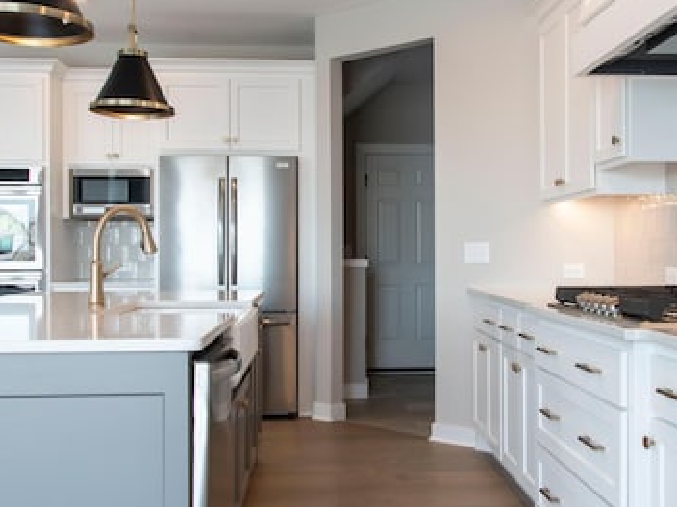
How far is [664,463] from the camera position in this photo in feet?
6.41

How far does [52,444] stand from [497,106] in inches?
128

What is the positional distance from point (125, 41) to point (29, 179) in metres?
1.38

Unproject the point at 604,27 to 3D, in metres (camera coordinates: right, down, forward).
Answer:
(0.89, -0.76, 2.60)

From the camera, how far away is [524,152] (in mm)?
4458

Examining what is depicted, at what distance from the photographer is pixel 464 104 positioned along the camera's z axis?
15.2 ft

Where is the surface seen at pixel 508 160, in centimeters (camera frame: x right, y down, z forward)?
(98, -54, 450)

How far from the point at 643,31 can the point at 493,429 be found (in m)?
2.19

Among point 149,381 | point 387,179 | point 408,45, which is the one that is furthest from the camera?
point 387,179

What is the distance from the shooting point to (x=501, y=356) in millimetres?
3700

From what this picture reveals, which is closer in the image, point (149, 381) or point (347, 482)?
point (149, 381)

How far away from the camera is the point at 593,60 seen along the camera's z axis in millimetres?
2723

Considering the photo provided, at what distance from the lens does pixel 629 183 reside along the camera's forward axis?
3.32 metres

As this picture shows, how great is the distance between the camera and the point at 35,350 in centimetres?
202

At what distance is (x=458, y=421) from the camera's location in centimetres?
463

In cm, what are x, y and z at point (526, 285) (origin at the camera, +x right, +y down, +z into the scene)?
(106, 18, 443)

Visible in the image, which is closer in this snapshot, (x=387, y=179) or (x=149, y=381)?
(x=149, y=381)

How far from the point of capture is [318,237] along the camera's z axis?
5441 mm

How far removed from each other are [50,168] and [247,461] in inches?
119

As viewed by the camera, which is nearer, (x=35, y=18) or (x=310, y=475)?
(x=35, y=18)

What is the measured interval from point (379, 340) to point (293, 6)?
3249mm

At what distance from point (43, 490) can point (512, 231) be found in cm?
306

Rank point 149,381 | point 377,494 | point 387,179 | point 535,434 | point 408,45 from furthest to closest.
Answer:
1. point 387,179
2. point 408,45
3. point 377,494
4. point 535,434
5. point 149,381
